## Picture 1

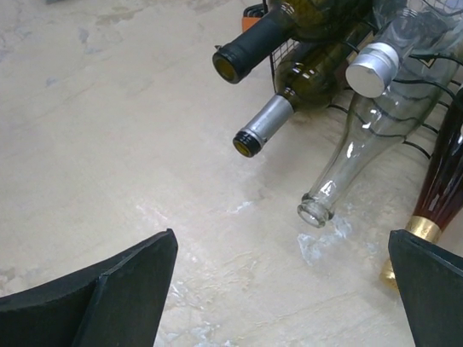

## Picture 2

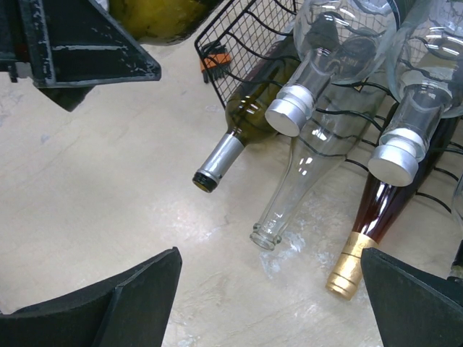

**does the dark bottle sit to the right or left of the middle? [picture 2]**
left

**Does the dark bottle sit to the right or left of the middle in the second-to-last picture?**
right

